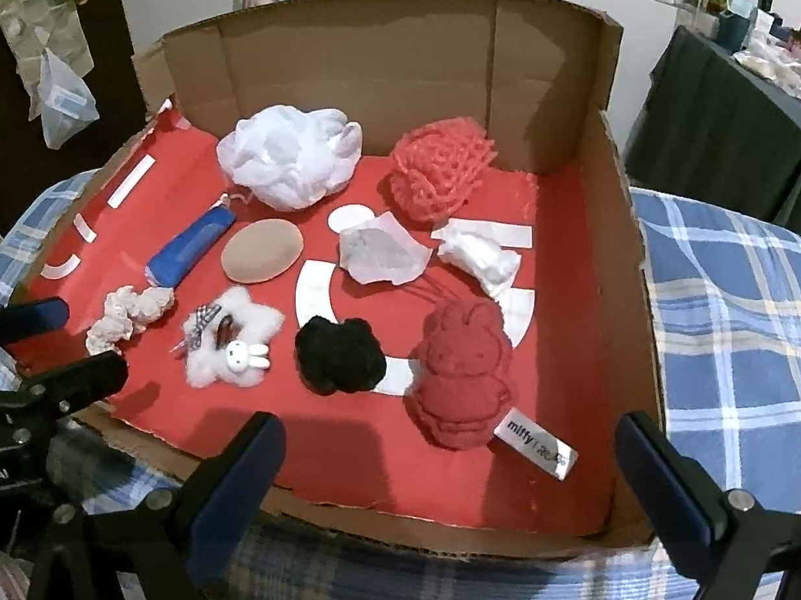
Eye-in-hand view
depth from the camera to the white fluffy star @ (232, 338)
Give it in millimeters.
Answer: About 188 mm from the camera.
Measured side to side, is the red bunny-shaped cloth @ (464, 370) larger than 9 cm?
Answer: No
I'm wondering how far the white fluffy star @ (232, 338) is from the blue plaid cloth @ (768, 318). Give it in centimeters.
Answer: Straight line: 33.5 cm.
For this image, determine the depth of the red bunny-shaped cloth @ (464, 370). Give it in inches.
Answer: About 6.4 in.
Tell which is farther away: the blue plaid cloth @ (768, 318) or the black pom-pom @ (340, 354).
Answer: It would be the blue plaid cloth.
